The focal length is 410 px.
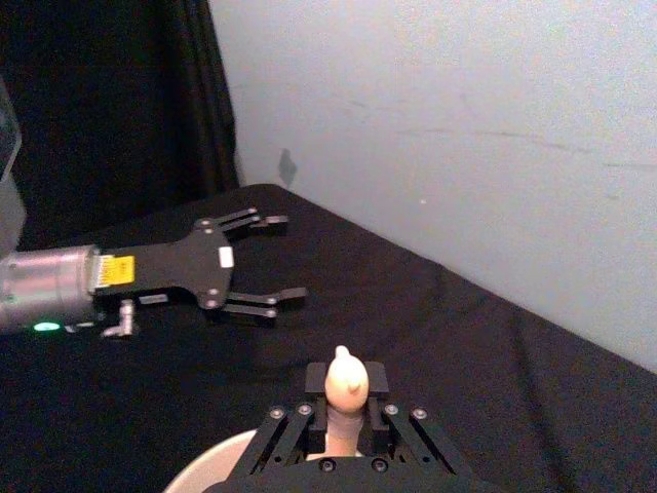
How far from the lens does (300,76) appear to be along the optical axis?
62.9cm

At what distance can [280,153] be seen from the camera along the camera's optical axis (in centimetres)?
76.3

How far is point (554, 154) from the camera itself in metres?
0.36

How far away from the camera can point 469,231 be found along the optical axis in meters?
0.47

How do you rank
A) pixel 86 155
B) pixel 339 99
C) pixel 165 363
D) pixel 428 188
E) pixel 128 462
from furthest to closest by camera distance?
pixel 86 155
pixel 339 99
pixel 428 188
pixel 165 363
pixel 128 462

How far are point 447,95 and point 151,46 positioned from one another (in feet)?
2.06

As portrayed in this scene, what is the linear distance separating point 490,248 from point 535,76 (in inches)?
7.18

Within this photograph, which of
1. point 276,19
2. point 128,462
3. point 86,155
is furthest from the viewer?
point 86,155

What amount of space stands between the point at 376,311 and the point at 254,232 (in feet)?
0.57

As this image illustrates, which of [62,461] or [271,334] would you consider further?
[271,334]

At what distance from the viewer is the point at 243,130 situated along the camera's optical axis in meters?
0.85

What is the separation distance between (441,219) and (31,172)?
0.73 meters

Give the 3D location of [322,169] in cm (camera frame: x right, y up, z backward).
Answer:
(-0.6, 12.7, -67.0)

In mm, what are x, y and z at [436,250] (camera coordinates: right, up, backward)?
(142, -4, -522)

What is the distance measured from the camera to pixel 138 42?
2.506ft

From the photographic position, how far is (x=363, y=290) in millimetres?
483

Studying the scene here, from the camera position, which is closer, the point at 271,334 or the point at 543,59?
the point at 543,59

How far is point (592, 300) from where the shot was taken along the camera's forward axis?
1.239 feet

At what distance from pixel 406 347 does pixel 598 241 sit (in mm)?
197

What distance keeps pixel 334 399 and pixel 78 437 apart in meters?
0.30

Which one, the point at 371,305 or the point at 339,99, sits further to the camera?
the point at 339,99

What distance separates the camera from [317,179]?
27.25 inches

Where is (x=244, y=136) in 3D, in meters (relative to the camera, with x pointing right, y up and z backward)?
(-0.173, 0.236, -0.859)
